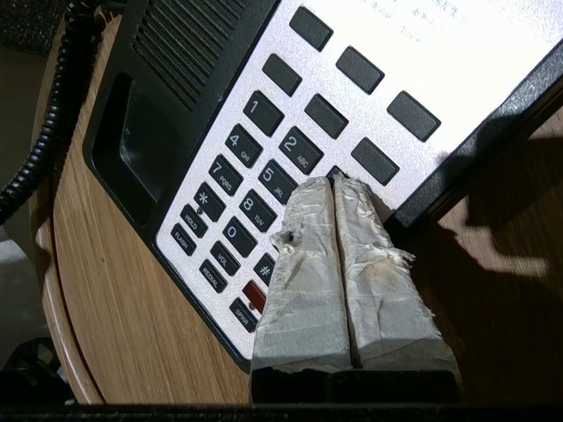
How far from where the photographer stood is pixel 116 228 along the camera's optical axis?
0.856 feet

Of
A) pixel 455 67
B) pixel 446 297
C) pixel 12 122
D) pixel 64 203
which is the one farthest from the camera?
pixel 12 122

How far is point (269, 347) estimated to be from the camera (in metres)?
0.074

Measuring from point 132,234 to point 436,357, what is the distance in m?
0.224

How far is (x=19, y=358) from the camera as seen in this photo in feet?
1.641

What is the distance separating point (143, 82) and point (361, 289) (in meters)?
0.157

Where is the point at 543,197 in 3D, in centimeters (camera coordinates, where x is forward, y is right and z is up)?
(12.9, 9.3, 0.5)

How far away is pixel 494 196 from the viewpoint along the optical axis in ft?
0.449

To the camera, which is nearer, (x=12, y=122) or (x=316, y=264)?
(x=316, y=264)

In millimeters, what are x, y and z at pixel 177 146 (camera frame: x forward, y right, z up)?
(188, -51, 32)

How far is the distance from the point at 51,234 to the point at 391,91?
0.940ft

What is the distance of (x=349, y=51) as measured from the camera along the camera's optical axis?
0.134m

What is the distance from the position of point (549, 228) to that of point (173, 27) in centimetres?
17.5

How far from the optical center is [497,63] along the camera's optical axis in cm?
11.0

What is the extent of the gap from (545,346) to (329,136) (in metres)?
0.112

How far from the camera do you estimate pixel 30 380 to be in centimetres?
47.1

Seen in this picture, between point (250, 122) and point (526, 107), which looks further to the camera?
point (250, 122)

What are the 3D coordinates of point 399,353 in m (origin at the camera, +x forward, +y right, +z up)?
(0.071, 0.022, -0.027)

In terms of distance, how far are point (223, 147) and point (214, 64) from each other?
3.6 centimetres

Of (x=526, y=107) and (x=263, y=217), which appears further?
(x=263, y=217)

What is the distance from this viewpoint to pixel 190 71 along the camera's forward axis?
17.2cm

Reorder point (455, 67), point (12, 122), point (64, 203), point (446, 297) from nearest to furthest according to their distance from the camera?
1. point (455, 67)
2. point (446, 297)
3. point (64, 203)
4. point (12, 122)

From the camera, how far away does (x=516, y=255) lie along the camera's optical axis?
13.5 centimetres
